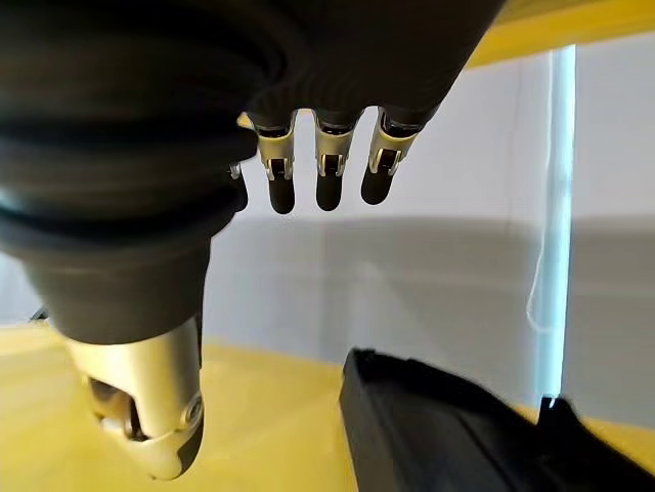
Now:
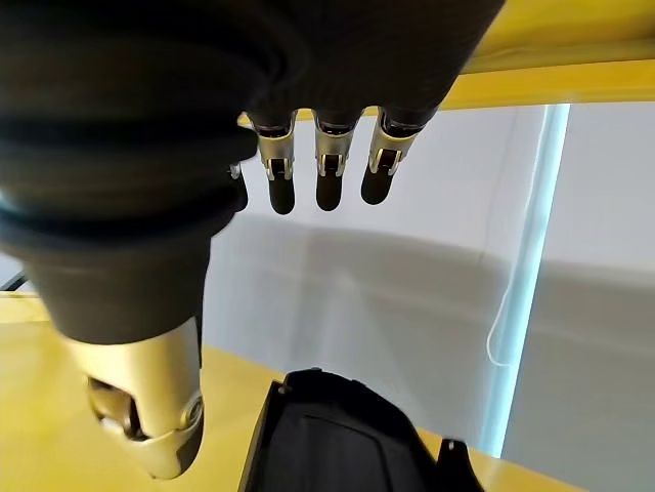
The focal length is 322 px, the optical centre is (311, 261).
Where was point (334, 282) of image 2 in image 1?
[356, 273]
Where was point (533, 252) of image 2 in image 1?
[561, 211]
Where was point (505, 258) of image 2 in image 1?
[532, 223]
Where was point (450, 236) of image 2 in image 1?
[471, 207]
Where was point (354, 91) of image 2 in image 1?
on the gripper
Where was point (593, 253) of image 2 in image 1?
[624, 202]
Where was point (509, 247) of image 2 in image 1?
[534, 209]
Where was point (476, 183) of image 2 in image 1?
[490, 150]
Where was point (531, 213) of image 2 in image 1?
[553, 171]
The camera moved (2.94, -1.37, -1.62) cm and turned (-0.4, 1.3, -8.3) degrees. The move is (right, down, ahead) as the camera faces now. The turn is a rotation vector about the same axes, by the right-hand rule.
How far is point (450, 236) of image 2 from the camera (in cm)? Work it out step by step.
Same point in image 1: (471, 207)
Lens distortion: small
Corrected for the turn = (471, 207) rotated by (0.4, -1.3, 8.3) degrees = (468, 228)
Parallax in x = 468 - 450 = 18 px
Pixels from centre = 468 - 311 = 157 px
Depth = (focal length * move right - pixels from centre * move ahead) / parallax = (322 * 2.94 - 157 * (-1.62)) / 18 = (946.68 - (-254.34)) / 18 = 1201.02 / 18 = 66.7 cm
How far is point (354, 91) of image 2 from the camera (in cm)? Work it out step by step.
Same point in image 1: it moves with the camera, so can't triangulate
Estimated depth: about 7.6 cm
